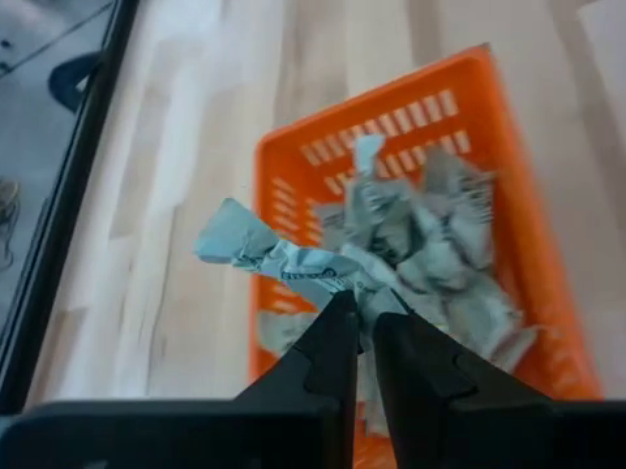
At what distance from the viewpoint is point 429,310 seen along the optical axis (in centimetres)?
16.5

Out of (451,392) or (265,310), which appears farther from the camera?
(265,310)

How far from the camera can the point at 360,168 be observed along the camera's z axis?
193 mm

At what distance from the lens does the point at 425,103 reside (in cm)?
18.3

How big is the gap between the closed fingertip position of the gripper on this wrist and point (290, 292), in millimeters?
83

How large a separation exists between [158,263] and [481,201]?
0.223 metres

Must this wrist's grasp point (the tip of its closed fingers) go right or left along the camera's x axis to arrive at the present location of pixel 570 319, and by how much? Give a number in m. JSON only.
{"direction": "right", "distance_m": 0.059}

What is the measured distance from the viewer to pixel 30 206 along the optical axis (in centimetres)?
235.8

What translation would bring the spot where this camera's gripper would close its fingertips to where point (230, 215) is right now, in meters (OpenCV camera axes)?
(-0.035, -0.025, 0.002)

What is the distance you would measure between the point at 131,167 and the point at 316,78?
0.604 ft

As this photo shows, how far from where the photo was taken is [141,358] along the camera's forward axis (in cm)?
27.5

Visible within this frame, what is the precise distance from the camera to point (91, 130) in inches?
16.51

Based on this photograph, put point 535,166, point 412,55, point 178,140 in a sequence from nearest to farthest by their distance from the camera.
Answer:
point 535,166 → point 412,55 → point 178,140

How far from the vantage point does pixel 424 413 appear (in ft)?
0.210

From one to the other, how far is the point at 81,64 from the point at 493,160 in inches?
17.64

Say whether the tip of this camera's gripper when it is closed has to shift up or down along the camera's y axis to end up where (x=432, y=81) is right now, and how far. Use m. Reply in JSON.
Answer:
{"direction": "up", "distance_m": 0.084}

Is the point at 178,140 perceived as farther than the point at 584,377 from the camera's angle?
Yes

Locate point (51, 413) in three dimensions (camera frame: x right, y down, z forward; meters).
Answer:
(-0.022, 0.015, 0.036)

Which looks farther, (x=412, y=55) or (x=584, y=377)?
(x=412, y=55)

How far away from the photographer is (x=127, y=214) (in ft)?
1.137

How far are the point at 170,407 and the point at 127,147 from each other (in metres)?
0.395

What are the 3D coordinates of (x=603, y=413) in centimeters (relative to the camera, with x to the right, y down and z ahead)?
(2.4, 1.5, 3.4)

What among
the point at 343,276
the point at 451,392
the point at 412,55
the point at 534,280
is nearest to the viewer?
the point at 451,392

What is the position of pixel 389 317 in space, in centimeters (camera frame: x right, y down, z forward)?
(1.6, 1.8, 9.0)

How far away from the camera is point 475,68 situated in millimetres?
164

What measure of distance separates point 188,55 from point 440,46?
0.246 metres

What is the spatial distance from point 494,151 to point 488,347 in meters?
0.075
